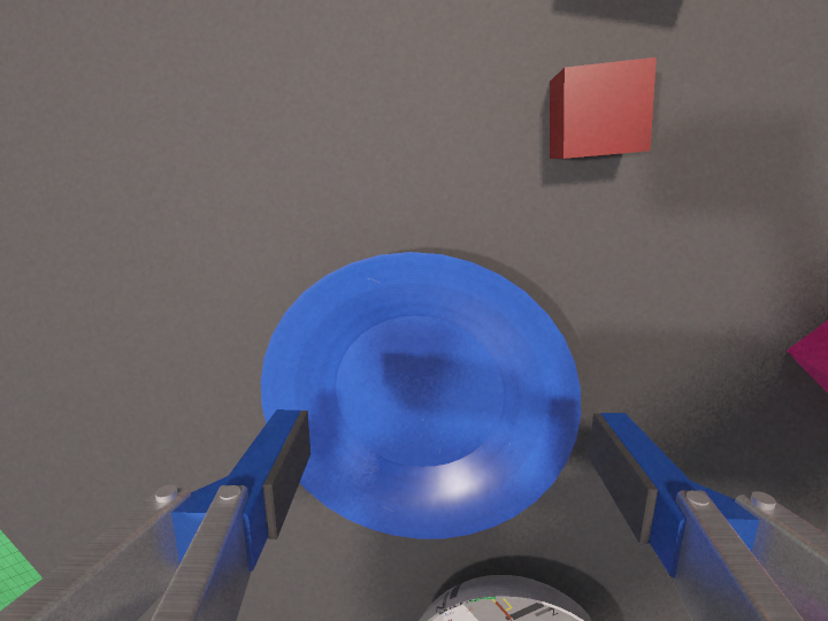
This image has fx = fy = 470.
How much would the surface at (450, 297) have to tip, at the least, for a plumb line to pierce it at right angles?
25 degrees
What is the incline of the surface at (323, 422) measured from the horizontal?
29 degrees
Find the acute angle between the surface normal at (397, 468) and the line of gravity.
27 degrees
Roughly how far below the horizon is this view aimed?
71 degrees
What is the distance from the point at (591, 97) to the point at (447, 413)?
14.6 cm
